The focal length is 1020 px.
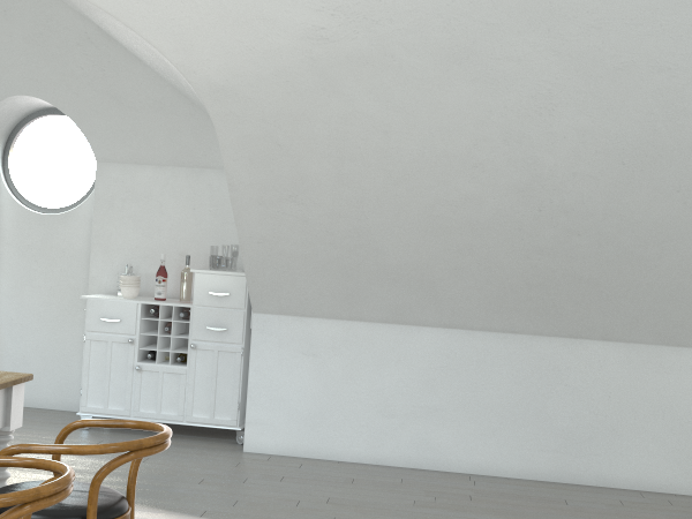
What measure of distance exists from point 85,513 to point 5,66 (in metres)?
4.52

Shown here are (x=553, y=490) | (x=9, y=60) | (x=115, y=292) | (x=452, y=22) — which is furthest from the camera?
(x=115, y=292)

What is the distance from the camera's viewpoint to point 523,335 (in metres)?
6.45

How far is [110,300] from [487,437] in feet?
8.77

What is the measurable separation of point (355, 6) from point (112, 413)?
11.9 ft

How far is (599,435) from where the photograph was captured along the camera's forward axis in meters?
6.41

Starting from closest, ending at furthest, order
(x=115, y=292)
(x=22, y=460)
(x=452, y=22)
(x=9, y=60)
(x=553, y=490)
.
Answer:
1. (x=22, y=460)
2. (x=452, y=22)
3. (x=553, y=490)
4. (x=9, y=60)
5. (x=115, y=292)

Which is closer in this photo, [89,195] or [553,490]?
[553,490]

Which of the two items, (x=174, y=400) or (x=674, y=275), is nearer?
(x=674, y=275)

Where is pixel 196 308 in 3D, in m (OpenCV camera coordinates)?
(-1.01, 0.33, 6.85)

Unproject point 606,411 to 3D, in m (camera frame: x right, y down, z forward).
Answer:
(1.61, 0.94, 6.40)

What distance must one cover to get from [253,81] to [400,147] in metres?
0.82

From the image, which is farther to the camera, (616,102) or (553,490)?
(553,490)

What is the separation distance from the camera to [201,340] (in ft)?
22.5

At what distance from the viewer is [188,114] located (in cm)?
700

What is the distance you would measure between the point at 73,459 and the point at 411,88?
301 cm

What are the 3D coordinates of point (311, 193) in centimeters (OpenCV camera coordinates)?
(-19, -36, 556)

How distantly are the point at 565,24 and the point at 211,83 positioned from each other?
1.69m

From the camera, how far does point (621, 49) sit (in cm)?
452

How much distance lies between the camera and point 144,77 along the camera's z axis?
22.3 ft

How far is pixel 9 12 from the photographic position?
653 cm

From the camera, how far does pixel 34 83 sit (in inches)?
274

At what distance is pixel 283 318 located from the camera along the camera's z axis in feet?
21.6
